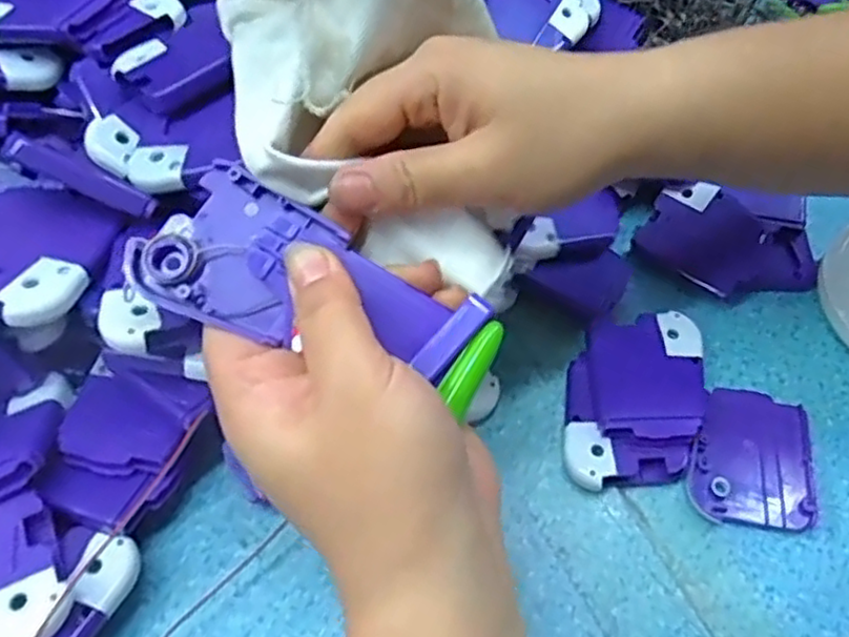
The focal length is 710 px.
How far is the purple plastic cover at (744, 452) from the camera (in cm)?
31.2
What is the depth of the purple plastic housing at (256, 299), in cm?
24.2
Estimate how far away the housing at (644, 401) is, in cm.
31.6
